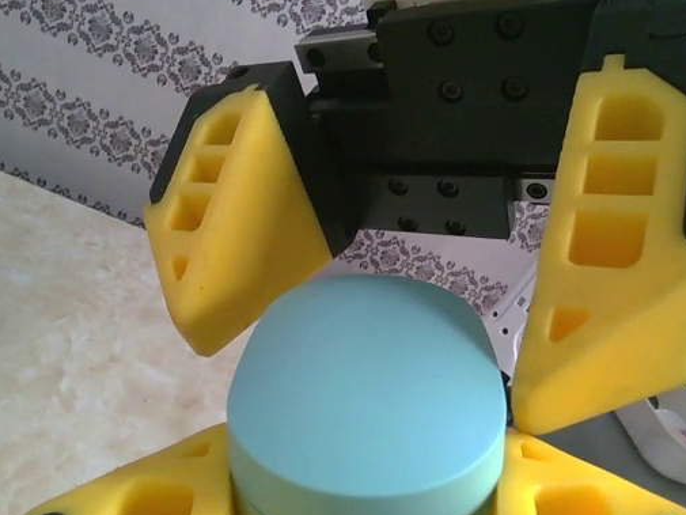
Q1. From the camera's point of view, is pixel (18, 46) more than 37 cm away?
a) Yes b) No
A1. a)

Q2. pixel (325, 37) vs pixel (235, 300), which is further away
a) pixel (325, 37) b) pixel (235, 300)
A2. a)

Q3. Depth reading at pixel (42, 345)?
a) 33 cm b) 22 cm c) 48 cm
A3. c)

